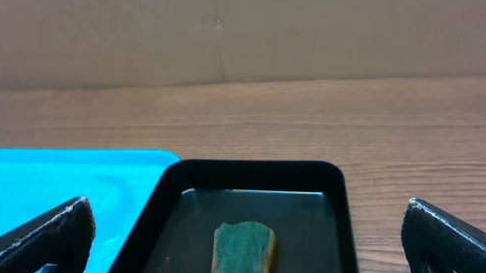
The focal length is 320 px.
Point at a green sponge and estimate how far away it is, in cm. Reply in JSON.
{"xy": [245, 238], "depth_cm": 26.8}
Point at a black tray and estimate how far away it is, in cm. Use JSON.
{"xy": [212, 192], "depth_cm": 36.4}
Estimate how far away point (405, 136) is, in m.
0.43
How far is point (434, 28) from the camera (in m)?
0.56
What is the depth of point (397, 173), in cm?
36.8
